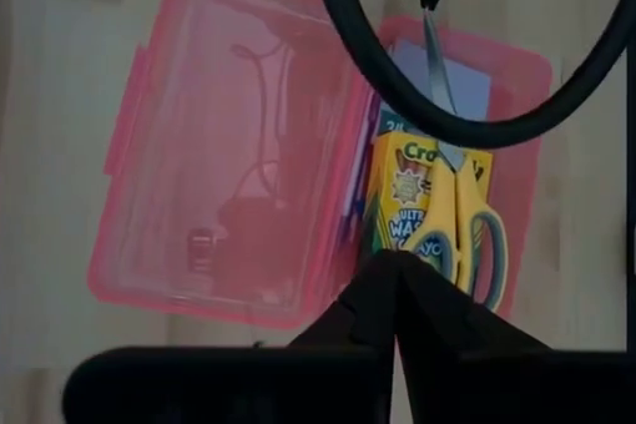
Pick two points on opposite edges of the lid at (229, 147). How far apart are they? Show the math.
Physical span ≈ 15.7 cm
Edges: (118, 122), (348, 174)
Span in pixels = √((348 - 118)² + (174 - 122)²) = 236 px
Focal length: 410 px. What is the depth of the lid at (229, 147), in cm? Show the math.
Depth = focal length · physical span / span in pixels = 410 · 15.7 / 236 = 27.3 cm
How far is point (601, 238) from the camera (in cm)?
31.1
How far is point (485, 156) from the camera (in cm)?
26.0
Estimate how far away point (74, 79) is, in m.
0.264
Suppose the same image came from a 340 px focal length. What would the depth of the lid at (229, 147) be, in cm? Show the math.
Depth = focal length · physical span / span in pixels = 340 · 15.7 / 236 = 22.6 cm
